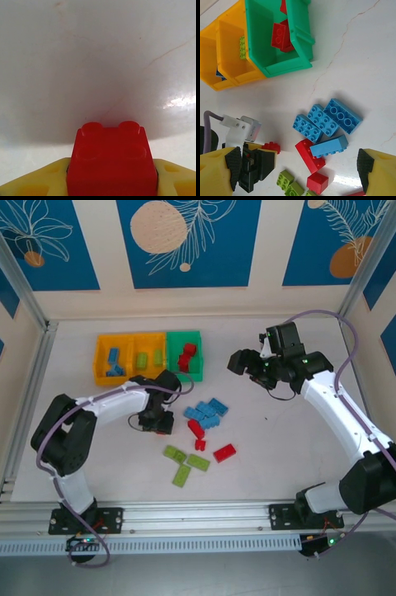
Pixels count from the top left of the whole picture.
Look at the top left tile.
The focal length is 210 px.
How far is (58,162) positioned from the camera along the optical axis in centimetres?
8.8

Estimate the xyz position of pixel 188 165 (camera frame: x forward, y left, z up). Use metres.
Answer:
(0.111, -0.049, -0.036)

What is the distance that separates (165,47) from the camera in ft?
0.28

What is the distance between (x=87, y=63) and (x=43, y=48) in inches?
0.74

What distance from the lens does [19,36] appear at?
8.4cm

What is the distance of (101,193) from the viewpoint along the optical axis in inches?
2.88

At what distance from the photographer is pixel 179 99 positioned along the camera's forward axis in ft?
0.31

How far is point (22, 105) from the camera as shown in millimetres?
97

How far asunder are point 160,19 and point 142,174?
0.193 ft

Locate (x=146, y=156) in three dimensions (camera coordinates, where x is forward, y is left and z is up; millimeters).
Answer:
(79, -19, -22)

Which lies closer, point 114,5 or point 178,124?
point 114,5

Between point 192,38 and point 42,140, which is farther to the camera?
point 42,140

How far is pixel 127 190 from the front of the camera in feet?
0.24

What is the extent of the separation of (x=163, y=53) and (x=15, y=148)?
8.5 centimetres

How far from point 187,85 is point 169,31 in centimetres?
2.6

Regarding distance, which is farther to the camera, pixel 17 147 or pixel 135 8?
pixel 17 147

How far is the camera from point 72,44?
8.5 centimetres
